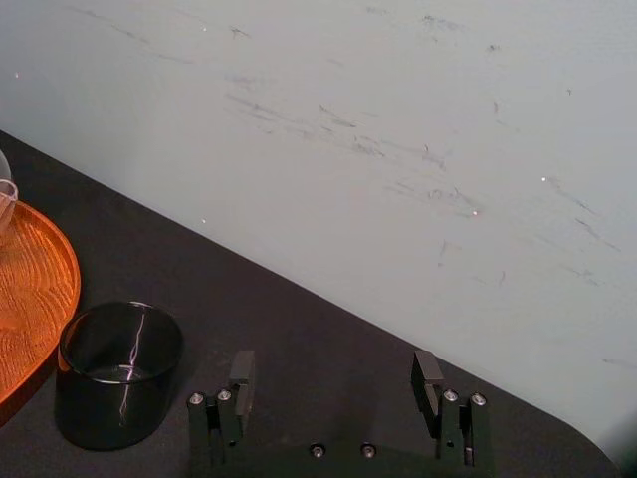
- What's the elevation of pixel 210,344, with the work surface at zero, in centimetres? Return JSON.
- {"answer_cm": 0.0}
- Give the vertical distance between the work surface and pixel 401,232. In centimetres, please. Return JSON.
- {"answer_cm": 10.4}
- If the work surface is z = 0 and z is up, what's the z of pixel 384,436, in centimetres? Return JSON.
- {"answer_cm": 0.0}
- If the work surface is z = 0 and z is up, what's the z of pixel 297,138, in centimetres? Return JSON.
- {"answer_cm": 14.7}
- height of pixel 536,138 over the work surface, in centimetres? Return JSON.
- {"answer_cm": 23.1}
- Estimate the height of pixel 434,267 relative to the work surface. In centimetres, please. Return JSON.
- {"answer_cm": 8.5}
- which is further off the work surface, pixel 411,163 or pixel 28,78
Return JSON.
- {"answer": "pixel 411,163"}
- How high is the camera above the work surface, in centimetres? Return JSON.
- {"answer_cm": 23.7}
